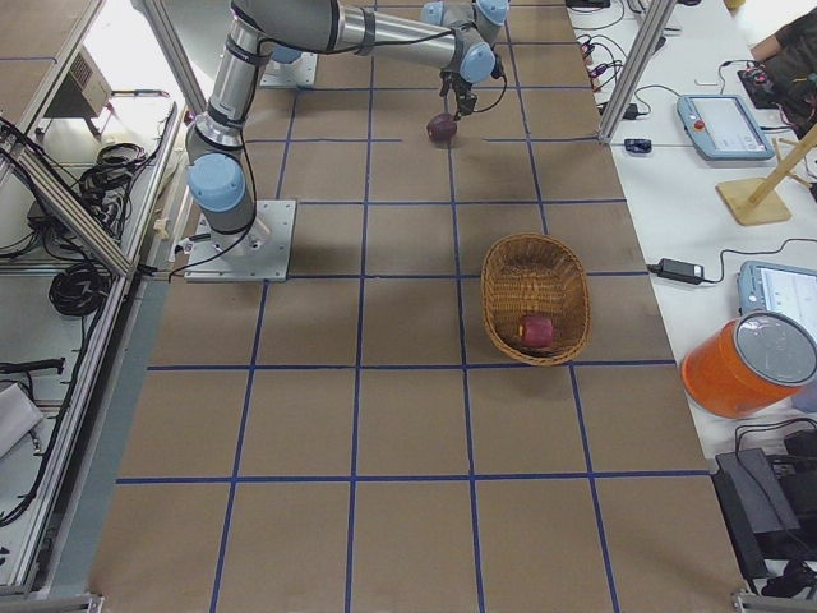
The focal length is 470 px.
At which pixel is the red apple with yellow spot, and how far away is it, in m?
(535, 332), 1.008 m
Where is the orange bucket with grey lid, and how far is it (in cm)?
(751, 363), 91.7 cm
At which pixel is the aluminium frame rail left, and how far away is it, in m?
(44, 183), 1.530 m
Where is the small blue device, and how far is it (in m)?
(631, 144), 1.494 m
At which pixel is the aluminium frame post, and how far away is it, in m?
(655, 24), 1.100 m
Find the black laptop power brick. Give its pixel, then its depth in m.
(687, 272), 1.249 m
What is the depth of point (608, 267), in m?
1.19
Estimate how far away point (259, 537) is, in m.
0.89
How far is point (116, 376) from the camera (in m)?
1.91
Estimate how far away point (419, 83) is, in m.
1.55
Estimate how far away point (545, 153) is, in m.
1.39
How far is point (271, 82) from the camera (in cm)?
153.7
